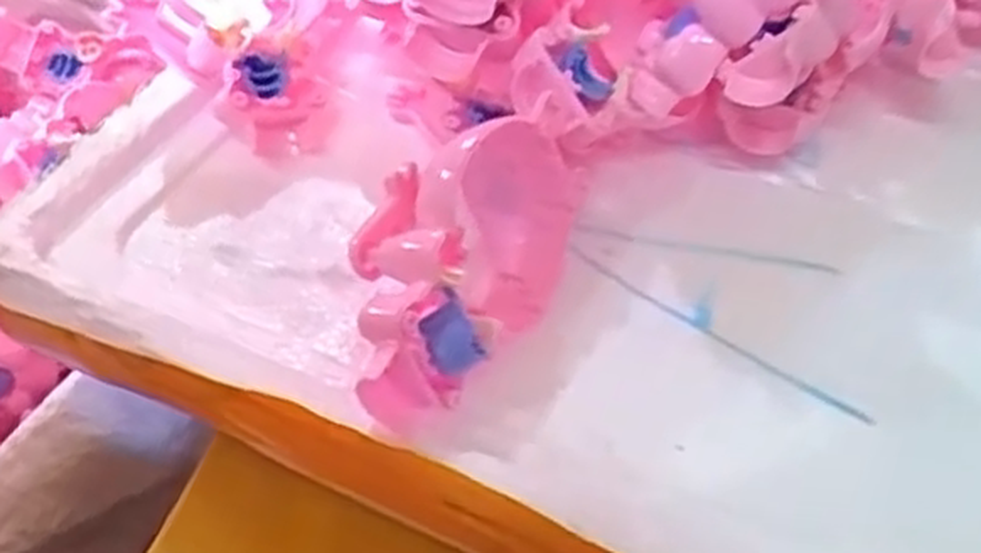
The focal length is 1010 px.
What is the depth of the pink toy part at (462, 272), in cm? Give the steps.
Endpoints: (574, 172), (356, 394)
True size ≈ 8.6 cm
Apparent size = √((574 - 356)² + (394 - 172)²) = 311 px
Depth = focal length × true size / apparent size = 1010 × 8.6 / 311 = 27.9 cm
